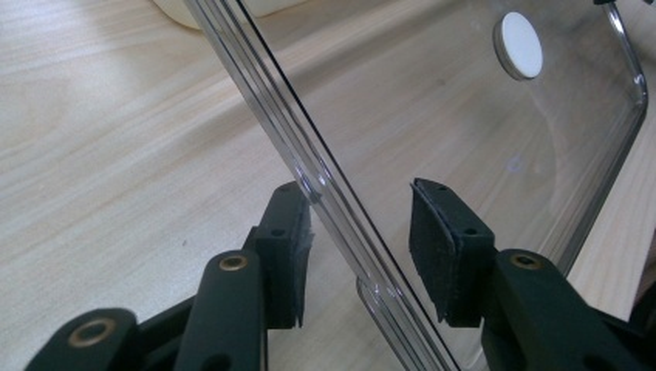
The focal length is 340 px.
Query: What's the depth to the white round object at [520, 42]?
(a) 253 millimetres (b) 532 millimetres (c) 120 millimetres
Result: (a) 253 millimetres
